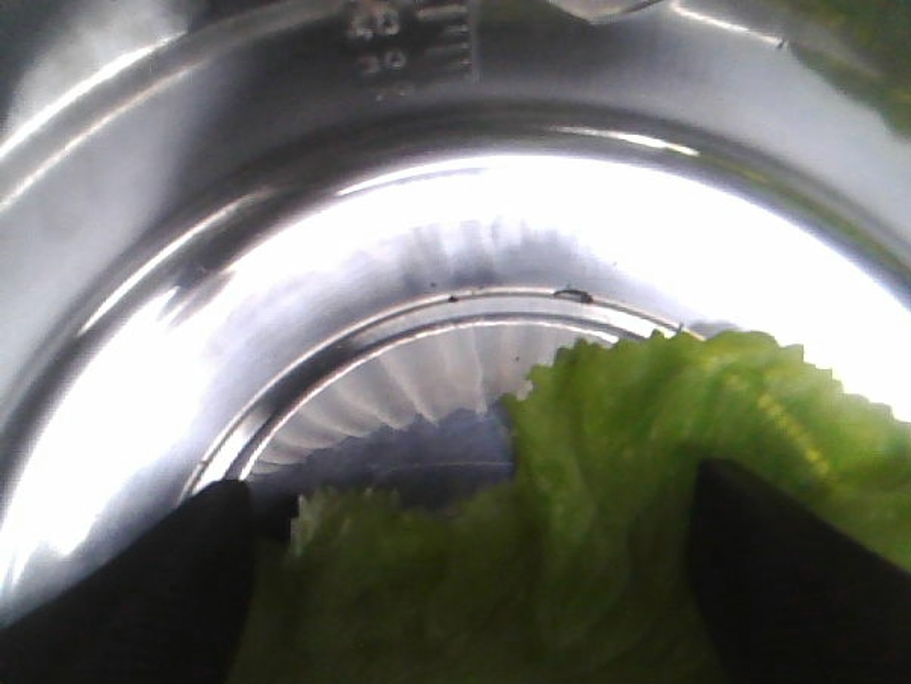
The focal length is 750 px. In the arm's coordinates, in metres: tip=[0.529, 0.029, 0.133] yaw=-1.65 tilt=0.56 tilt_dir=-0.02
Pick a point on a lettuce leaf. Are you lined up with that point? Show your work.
Lettuce leaf: pixel (606, 501)
Going straight down, the gripper lands at: (469, 519)
Error right in the picture ≈ 0.020 m
Error up in the picture ≈ 0.004 m
Picture right, in the arm's axes = (cos(yaw), sin(yaw)) = (cos(-1.65), sin(-1.65)) = (-0.079, -0.997)
Picture up, in the arm's axes = (-sin(yaw), cos(yaw)) = (0.997, -0.079)
Move = error right × picture right + error up × picture up = 0.020 × (-0.079, -0.997) + 0.004 × (0.997, -0.079) = (0.002, -0.020) m
New position = tip + move = (0.529, 0.029) + (0.002, -0.020) = (0.531, 0.009) m
Length of the move = √(0.002² + (-0.020)²) = 0.02010 m
Lined up (within 0.02 m)? 0.02010 ≥ 0.02, so no
